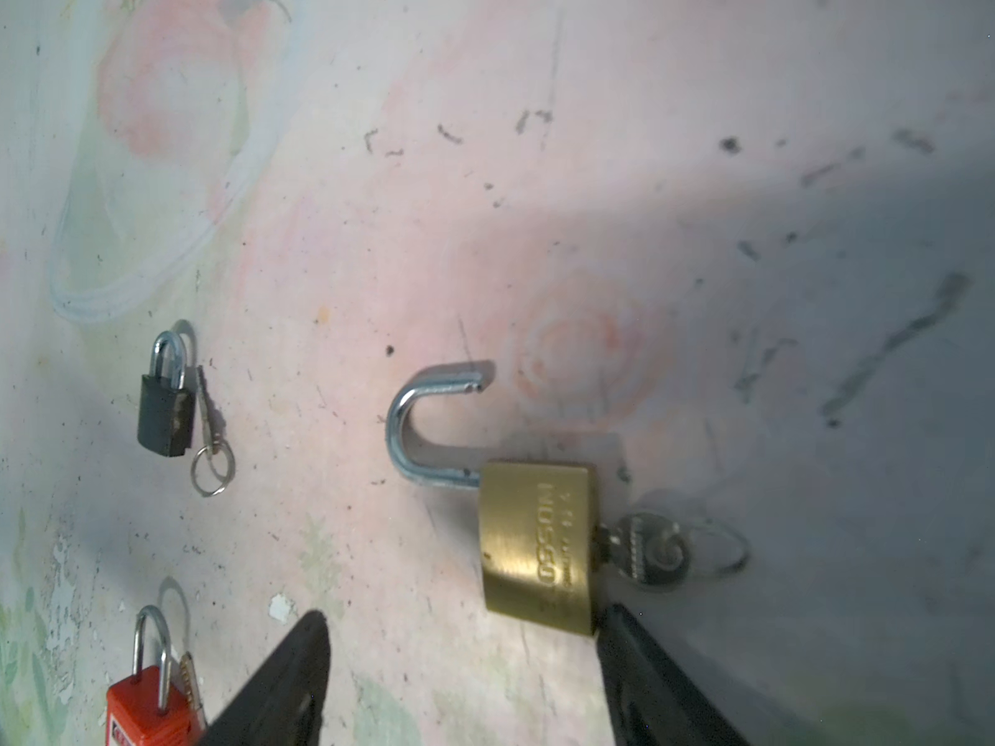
left or right for the brass padlock at pixel x=535, y=543
[A] right
[B] left
A
Tell me whether the silver key at pixel x=649, y=552 is above or below the gripper axis in the wrist view, and how far.
up 0.017 m
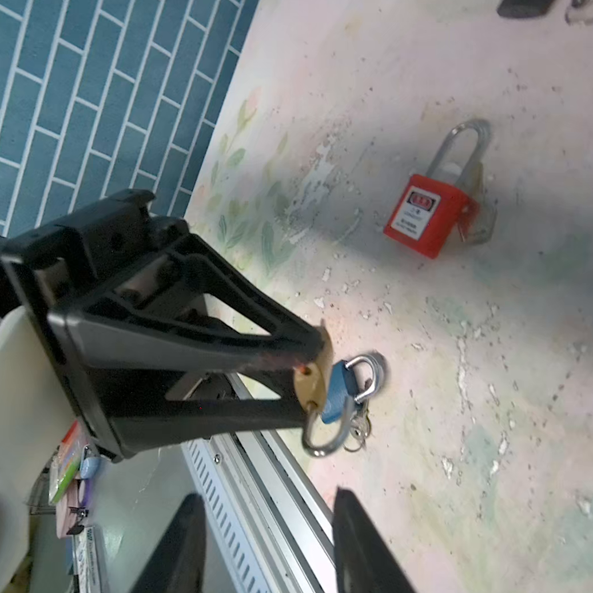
left or right for the brass padlock at pixel x=311, y=389
[A] left
[B] right
B
Tell me whether the brass padlock at pixel x=311, y=389 is above or below the gripper axis in the wrist view, and how far.
up 0.002 m
